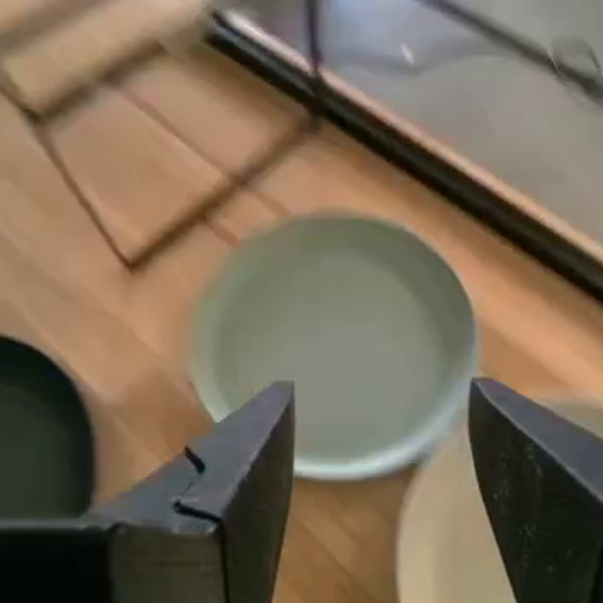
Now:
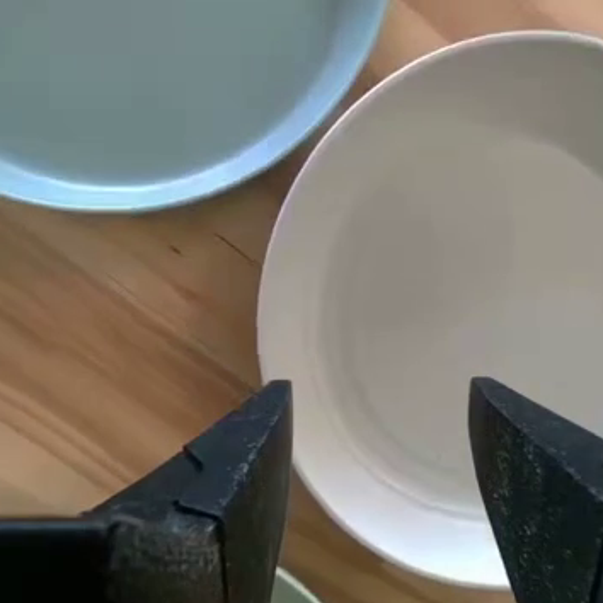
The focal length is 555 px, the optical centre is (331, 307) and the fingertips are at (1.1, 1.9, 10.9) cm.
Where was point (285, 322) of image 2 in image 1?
[415, 565]
